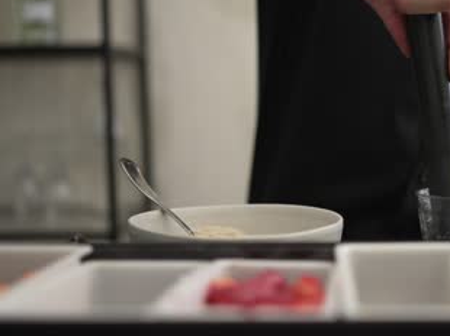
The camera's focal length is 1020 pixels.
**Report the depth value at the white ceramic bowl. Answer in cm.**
90.2cm

